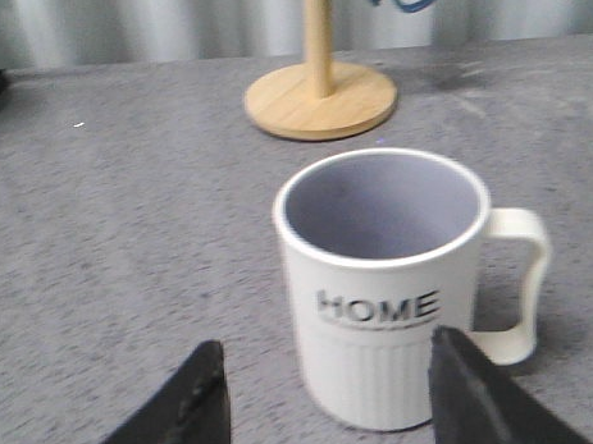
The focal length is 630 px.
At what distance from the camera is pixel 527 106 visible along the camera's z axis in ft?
1.589

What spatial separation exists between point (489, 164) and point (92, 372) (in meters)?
0.280

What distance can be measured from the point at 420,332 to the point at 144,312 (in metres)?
0.170

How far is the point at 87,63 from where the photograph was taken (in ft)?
2.209

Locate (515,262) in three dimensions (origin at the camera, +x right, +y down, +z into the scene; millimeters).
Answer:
(120, 23, 340)

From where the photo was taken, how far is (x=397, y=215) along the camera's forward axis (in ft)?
0.903

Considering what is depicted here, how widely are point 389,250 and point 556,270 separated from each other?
10.8 centimetres

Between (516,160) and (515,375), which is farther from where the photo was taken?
(516,160)

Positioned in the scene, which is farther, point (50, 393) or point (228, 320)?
point (228, 320)

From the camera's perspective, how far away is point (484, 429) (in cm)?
8.3

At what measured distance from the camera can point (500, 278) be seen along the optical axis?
33.2cm

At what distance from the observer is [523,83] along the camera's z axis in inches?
20.43

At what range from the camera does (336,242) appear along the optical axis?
27.6cm

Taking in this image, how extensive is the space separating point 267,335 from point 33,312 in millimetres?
132

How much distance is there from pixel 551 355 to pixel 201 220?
225 mm

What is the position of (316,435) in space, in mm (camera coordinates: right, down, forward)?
(9, 91, 268)

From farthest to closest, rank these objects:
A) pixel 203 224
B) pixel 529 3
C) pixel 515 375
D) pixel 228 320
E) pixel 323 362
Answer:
1. pixel 529 3
2. pixel 203 224
3. pixel 228 320
4. pixel 515 375
5. pixel 323 362

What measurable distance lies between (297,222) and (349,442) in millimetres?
95

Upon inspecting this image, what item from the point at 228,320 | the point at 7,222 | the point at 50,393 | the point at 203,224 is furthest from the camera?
the point at 7,222

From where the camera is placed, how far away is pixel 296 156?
463mm

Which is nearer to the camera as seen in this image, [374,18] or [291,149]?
[291,149]

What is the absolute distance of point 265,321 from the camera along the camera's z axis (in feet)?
1.071

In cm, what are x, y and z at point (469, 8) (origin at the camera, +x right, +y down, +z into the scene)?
(17.1, -21.1, 61.0)
